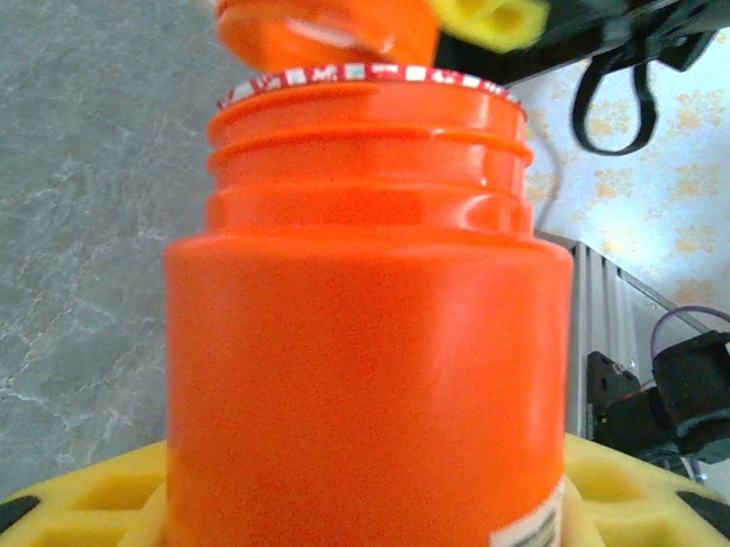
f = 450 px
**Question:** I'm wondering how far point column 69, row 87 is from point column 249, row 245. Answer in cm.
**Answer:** 48.4 centimeters

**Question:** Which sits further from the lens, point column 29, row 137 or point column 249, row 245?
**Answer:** point column 29, row 137

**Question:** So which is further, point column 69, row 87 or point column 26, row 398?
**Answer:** point column 69, row 87

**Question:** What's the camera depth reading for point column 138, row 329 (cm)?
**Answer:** 31.5 centimeters

